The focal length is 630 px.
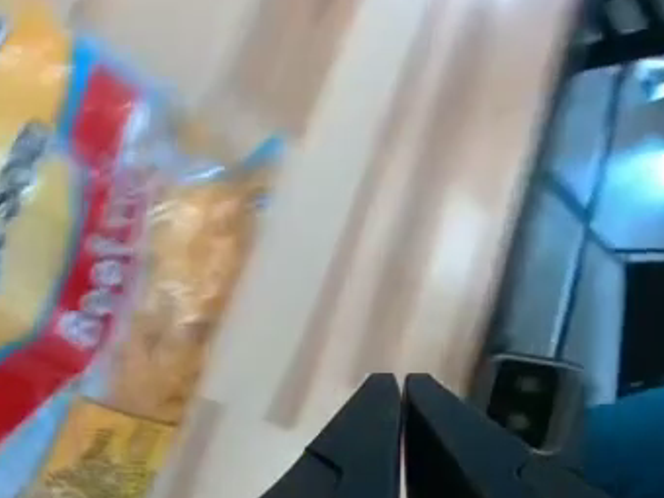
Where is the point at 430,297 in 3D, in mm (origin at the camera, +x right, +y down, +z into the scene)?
(46, 23, 291)

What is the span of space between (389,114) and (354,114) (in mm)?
21

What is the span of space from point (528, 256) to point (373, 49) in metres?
0.15

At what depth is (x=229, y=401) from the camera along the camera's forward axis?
0.21 m

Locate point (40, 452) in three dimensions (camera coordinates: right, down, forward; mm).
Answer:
(-80, 55, 169)

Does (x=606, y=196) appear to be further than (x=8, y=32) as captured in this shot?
Yes

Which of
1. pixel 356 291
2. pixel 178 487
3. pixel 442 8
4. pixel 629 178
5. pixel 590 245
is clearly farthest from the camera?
pixel 629 178

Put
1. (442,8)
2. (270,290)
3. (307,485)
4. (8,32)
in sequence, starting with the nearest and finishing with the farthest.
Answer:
(307,485), (8,32), (270,290), (442,8)

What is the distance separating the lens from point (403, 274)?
278 mm

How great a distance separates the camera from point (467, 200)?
1.030ft

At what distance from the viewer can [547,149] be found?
37.2 cm

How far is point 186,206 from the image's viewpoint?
0.20 metres

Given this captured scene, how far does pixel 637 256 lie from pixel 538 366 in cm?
220.2

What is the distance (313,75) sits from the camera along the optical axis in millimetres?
242

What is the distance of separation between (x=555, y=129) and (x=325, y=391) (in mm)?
229

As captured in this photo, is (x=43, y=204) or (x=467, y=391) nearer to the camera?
(x=43, y=204)

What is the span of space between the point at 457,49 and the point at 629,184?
215.7cm

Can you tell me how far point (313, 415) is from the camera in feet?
0.79

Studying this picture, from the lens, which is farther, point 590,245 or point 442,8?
point 590,245

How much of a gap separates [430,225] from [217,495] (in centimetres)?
15.1

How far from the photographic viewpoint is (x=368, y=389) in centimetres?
9.8

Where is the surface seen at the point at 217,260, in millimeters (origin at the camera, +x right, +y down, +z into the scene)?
(-38, 4, 211)

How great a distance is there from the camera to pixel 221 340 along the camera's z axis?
21.1cm
